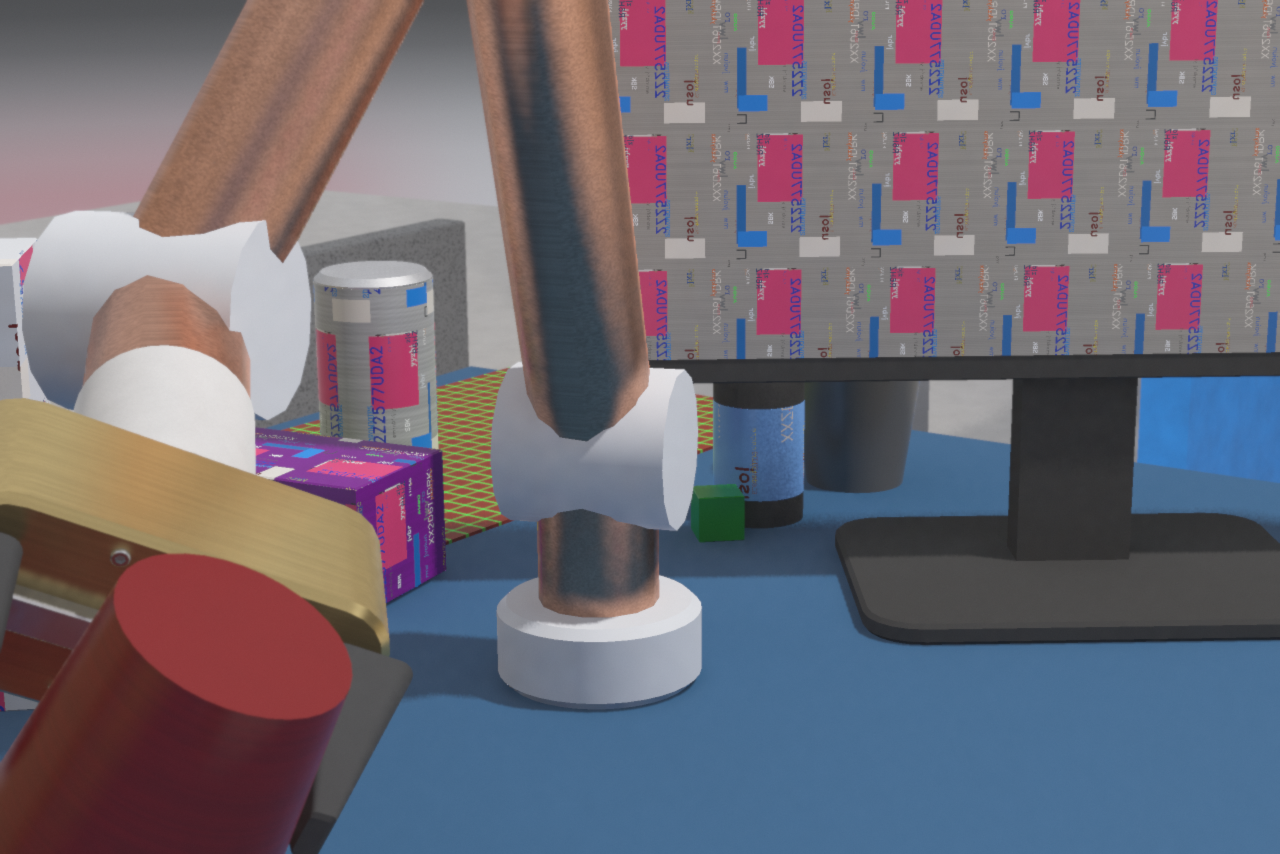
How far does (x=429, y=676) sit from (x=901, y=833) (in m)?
0.245

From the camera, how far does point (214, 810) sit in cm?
46.2

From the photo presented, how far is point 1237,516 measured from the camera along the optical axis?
3.648ft

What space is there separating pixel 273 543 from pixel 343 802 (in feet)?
0.256

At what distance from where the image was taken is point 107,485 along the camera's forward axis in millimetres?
551

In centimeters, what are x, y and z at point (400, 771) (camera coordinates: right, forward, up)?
(-9.2, 82.7, -13.3)

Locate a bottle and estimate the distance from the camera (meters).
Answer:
[761, 448], 1.122 meters

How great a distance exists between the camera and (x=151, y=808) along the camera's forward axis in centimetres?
45.9

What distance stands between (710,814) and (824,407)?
0.433 meters

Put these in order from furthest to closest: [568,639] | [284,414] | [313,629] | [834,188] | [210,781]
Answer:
[284,414]
[834,188]
[568,639]
[313,629]
[210,781]

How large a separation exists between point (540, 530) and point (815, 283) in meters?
0.191

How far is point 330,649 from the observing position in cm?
48.9

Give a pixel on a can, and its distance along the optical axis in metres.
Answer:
[376, 352], 1.171 metres

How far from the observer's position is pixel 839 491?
119.8 centimetres

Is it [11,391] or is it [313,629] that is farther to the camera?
[11,391]

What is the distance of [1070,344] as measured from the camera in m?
1.006

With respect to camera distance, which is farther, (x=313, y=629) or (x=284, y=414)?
(x=284, y=414)

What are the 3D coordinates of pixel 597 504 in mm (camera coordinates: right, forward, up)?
(-17, 876, -32)

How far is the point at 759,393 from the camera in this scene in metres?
1.115
